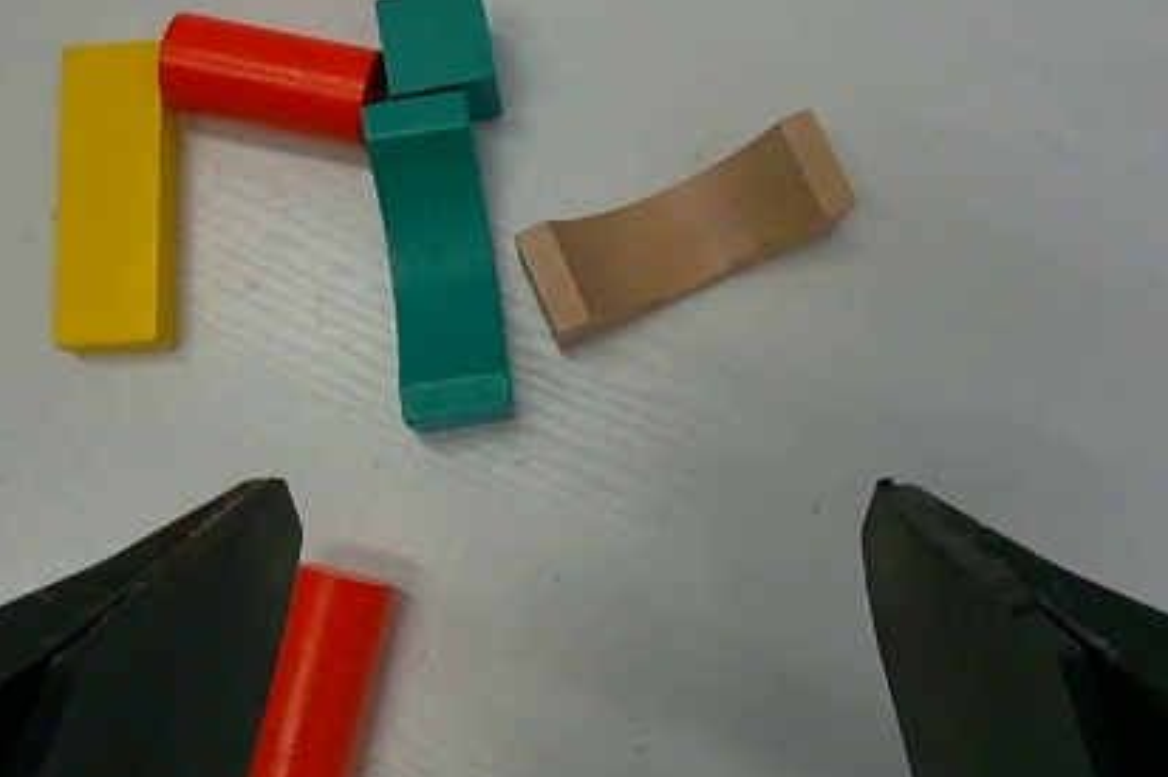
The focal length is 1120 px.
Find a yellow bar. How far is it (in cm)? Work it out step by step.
Position in the image: (120, 142)
Opposite edges: (113, 347), (120, 47)
Span in the image = sqrt((120 - 113)^2 + (347 - 47)^2) = 300 px
True span: about 7.4 cm
Distance from the camera = focal length * true span / span in the image = 1120 * 7.4 / 300 = 27.6 cm
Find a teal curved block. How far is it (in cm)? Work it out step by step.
Position in the image: (422, 142)
Opposite edges: (417, 96), (461, 424)
Span in the image = sqrt((461 - 417)^2 + (424 - 96)^2) = 331 px
True span: about 7.6 cm
Distance from the camera = focal length * true span / span in the image = 1120 * 7.6 / 331 = 25.7 cm
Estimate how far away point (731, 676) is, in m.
0.258
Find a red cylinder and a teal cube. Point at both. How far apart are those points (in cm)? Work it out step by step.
Red cylinder: pixel (284, 80), depth: about 25.8 cm
Teal cube: pixel (434, 29), depth: about 25.8 cm
Gap in the image plane: about 3.7 cm
Depth gap = 25.8 - 25.8 = 0.0 cm
Distance = sqrt(gap in the image plane^2 + depth gap^2) = sqrt(3.7^2 + 0.0^2) = 3.7 cm
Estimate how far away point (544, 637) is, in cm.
25.9
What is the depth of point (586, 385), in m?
0.269
